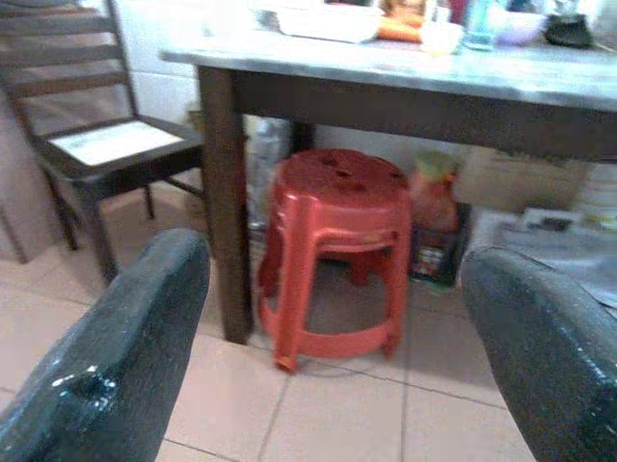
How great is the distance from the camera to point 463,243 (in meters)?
1.18

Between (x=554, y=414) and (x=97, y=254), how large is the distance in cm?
105.3

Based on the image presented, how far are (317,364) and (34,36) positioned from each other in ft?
3.63

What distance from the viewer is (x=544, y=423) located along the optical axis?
0.228 feet

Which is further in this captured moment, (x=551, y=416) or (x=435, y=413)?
(x=435, y=413)

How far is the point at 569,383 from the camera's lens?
0.06m

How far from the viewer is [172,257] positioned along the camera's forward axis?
81 mm

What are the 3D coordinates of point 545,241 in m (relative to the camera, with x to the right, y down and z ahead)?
(0.592, 0.036, 0.999)

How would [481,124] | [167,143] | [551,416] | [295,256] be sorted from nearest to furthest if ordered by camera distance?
1. [551,416]
2. [481,124]
3. [295,256]
4. [167,143]

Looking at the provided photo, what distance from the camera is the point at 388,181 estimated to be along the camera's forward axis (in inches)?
32.87

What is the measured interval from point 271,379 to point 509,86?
30.39 inches

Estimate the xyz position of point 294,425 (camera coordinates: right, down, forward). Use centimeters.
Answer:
(-4.0, 43.0, 84.5)

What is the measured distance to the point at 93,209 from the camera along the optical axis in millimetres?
901

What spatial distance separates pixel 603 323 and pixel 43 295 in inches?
52.48

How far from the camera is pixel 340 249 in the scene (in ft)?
2.52

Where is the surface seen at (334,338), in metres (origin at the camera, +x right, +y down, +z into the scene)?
(0.046, 0.244, 0.862)

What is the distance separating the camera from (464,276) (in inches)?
4.11

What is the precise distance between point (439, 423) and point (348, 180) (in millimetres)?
572

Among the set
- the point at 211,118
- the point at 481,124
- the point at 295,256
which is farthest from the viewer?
the point at 295,256

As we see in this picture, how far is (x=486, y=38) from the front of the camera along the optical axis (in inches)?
30.69

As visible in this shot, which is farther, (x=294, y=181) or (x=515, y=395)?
(x=294, y=181)

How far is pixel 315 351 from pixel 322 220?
0.32m
